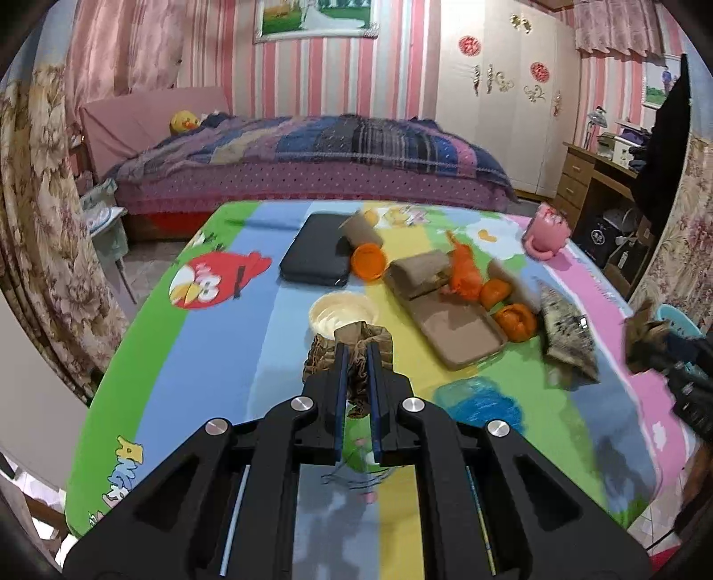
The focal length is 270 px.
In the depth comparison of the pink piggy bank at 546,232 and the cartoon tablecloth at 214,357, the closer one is the cartoon tablecloth.
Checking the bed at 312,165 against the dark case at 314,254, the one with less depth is the dark case.
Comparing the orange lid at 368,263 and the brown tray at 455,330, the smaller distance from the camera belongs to the brown tray.
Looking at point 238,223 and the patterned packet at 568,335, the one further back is point 238,223.
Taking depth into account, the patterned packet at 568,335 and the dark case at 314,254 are 11.6 in apart.
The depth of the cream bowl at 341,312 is 10.1 in.
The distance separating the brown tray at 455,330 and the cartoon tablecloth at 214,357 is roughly 8.8 in.
